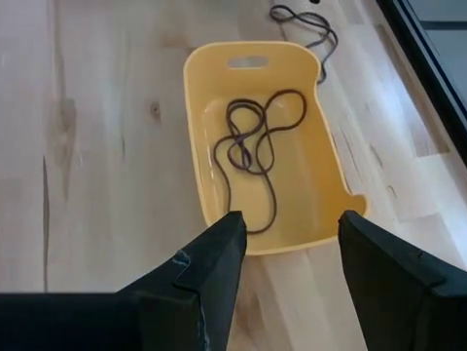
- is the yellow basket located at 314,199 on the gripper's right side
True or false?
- True
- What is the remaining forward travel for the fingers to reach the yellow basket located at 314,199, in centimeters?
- 13.1 cm
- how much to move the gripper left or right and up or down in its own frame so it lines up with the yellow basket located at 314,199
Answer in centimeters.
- Right by 2.7 cm, then down by 5.2 cm
